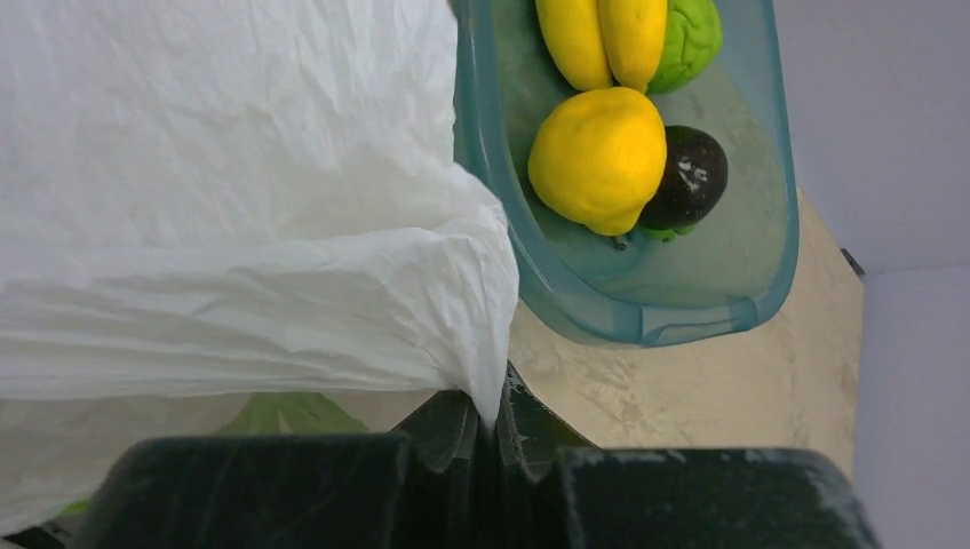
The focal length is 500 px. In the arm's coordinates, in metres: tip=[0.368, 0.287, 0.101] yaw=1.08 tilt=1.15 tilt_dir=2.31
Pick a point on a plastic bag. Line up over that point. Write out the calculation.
Plastic bag: at (280, 143)
Spot straight below the gripper: (374, 376)
Error right in the picture ~ -0.058 m
Error up in the picture ~ 0.066 m
Picture right, in the arm's axes = (cos(yaw), sin(yaw)) = (cos(1.08), sin(1.08)) = (0.471, 0.882)
Picture up, in the arm's axes = (-sin(yaw), cos(yaw)) = (-0.882, 0.471)
Move = error right * picture right + error up * picture up = -0.058 * (0.471, 0.882) + 0.066 * (-0.882, 0.471) = (-0.086, -0.020) m
Goal = tip + move = (0.368, 0.287) + (-0.086, -0.020) = (0.282, 0.267) m
Distance to move = sqrt((-0.086)**2 + (-0.020)**2) = 0.088 m
Lined up to begin with (within 0.02 m)? 0.088 >= 0.02, so no
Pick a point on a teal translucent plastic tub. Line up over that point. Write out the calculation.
Teal translucent plastic tub: at (692, 288)
Spot straight below the gripper: (374, 376)
Error right in the picture ~ 0.164 m
Error up in the picture ~ 0.049 m
Picture right, in the arm's axes = (cos(yaw), sin(yaw)) = (cos(1.08), sin(1.08)) = (0.471, 0.882)
Picture up, in the arm's axes = (-sin(yaw), cos(yaw)) = (-0.882, 0.471)
Move = error right * picture right + error up * picture up = 0.164 * (0.471, 0.882) + 0.049 * (-0.882, 0.471) = (0.034, 0.168) m
Goal = tip + move = (0.368, 0.287) + (0.034, 0.168) = (0.402, 0.455) m
Distance to move = sqrt(0.034**2 + 0.168**2) = 0.171 m
Lined up to begin with (within 0.02 m)? 0.171 >= 0.02, so no
